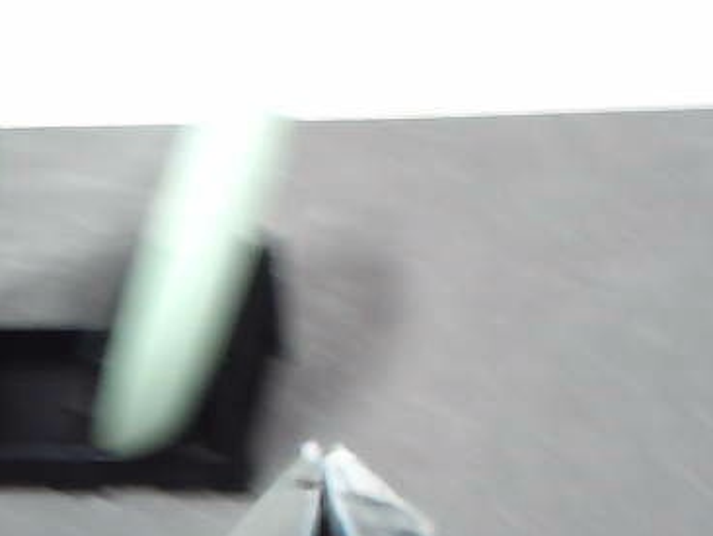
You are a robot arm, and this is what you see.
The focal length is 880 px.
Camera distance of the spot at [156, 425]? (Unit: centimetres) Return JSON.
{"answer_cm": 36.0}
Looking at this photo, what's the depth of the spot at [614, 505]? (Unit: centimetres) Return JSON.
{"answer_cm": 38.6}
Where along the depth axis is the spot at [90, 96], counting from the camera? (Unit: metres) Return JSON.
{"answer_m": 0.806}
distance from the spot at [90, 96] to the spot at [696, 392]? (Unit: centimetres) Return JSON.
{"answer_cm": 59.1}
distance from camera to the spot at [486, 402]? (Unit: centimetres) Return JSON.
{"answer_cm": 44.9}
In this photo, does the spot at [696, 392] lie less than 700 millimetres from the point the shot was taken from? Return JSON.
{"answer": true}
